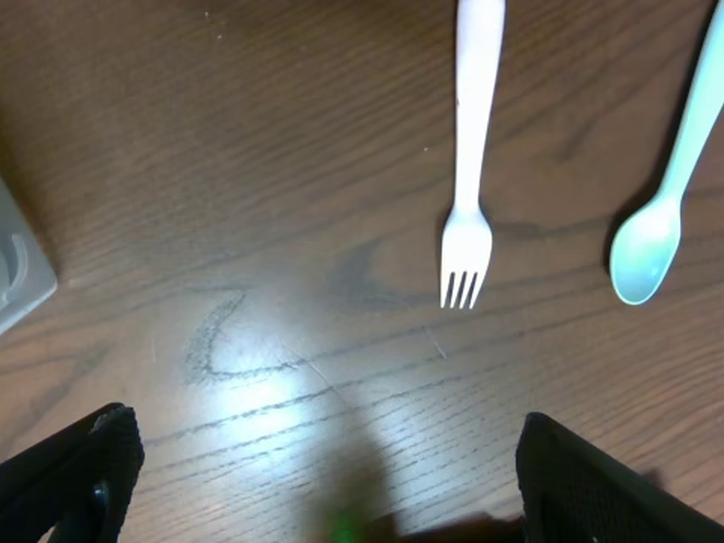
What is the Euclidean distance between pixel (77,380) and pixel (578,147)? Answer in centimeters. Return JSON.
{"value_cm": 29.6}
Between pixel (578,147) and pixel (409,507), which is nearer the lens? Return JSON.
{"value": "pixel (578,147)"}
How far away from the viewer does pixel (572,192) sit? Answer in centimeters. Return JSON.
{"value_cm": 26.1}
